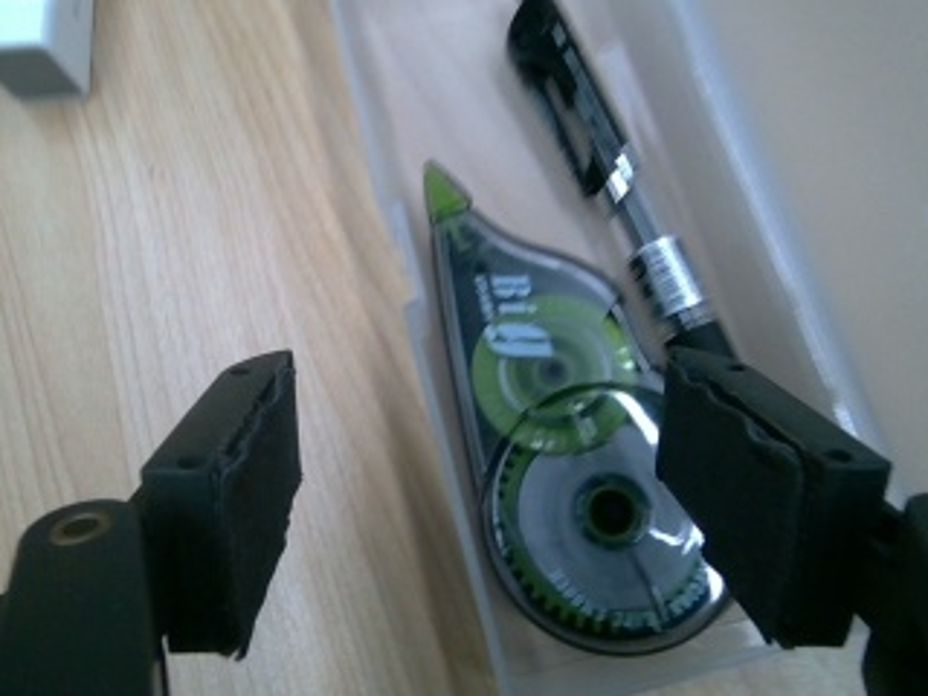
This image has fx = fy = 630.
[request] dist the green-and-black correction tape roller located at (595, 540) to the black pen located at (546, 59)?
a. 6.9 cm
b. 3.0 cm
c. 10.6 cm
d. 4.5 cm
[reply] c
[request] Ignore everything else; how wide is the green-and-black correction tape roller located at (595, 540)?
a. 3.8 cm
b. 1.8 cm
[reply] a
